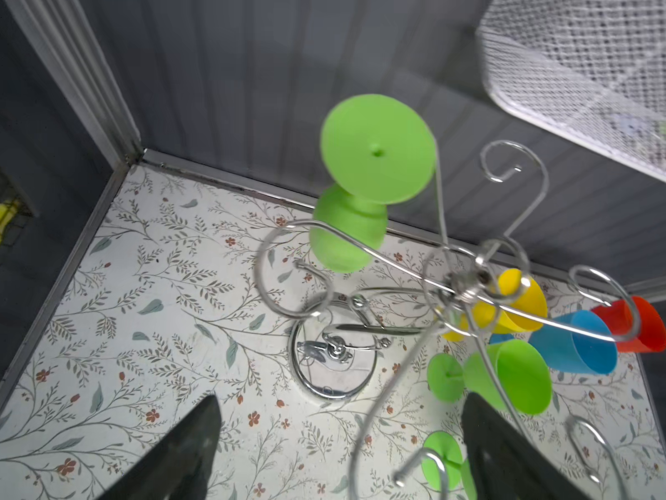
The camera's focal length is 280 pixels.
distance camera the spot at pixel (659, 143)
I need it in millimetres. 240 millimetres
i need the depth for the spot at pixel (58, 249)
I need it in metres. 0.43 metres
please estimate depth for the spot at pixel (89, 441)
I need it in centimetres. 35 centimetres
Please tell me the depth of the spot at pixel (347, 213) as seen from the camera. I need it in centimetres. 24 centimetres
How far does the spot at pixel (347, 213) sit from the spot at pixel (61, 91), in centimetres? 43 centimetres
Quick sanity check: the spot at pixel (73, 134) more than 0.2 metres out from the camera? yes
